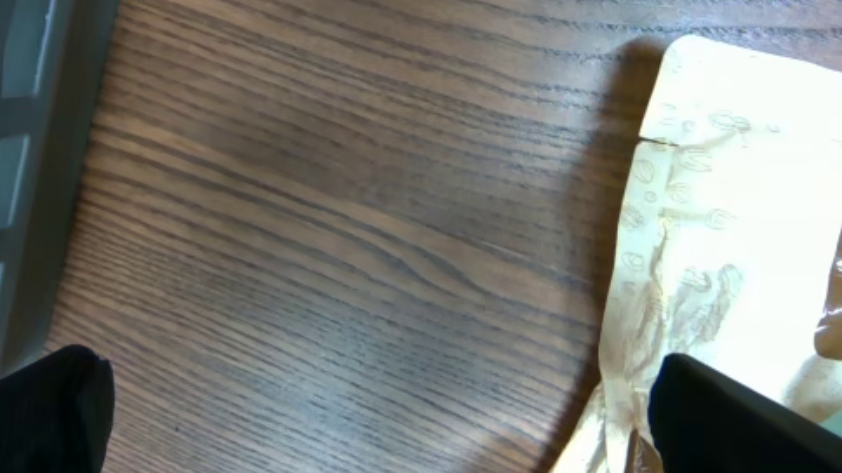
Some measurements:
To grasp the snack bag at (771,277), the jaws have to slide right.
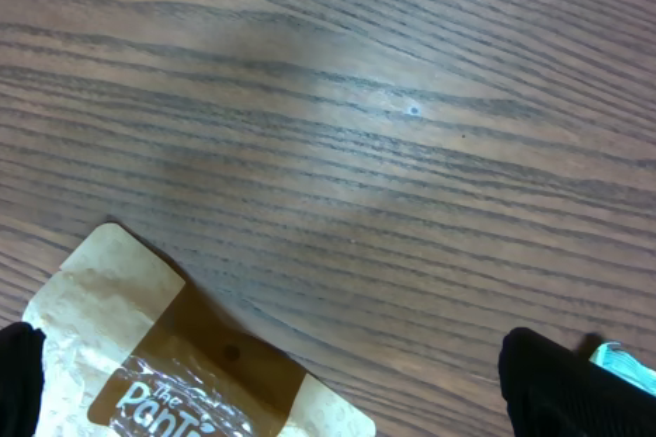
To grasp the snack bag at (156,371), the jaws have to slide left.
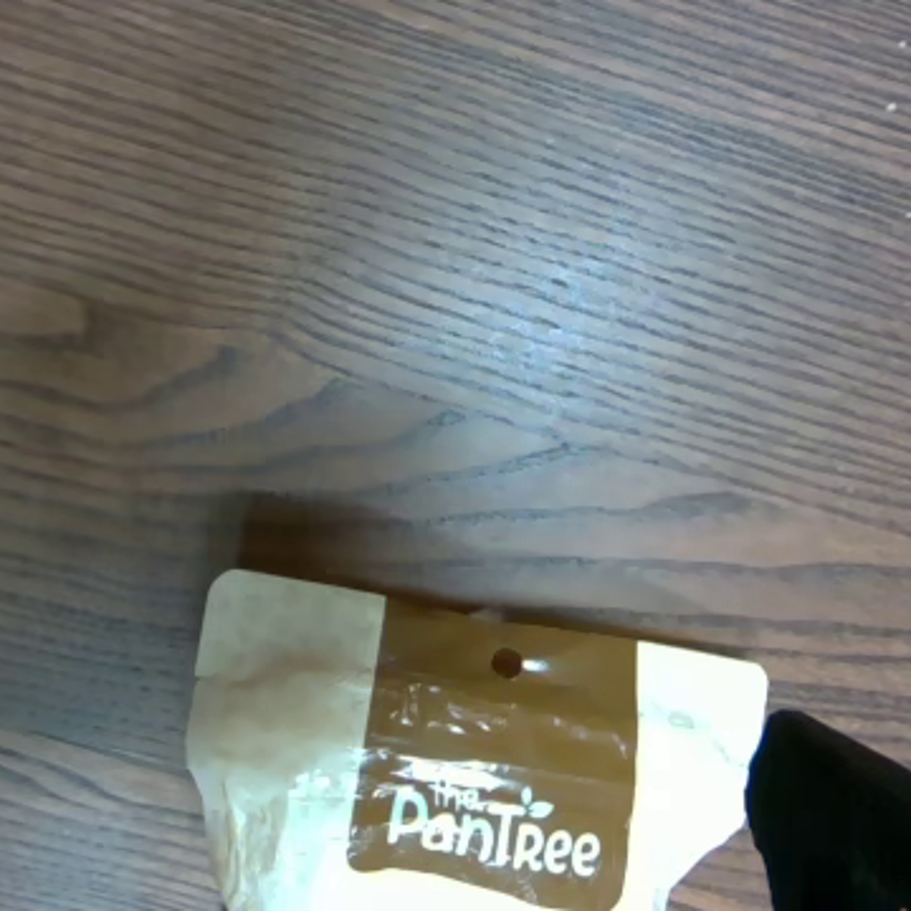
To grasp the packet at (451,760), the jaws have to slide right.
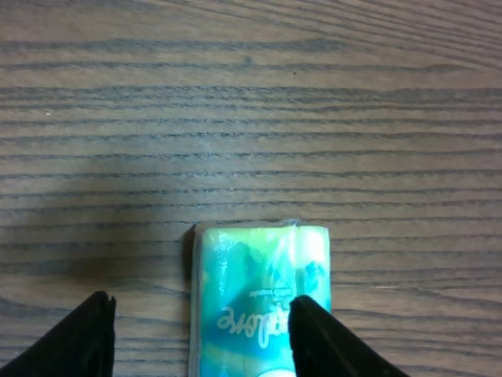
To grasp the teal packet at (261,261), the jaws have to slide right.
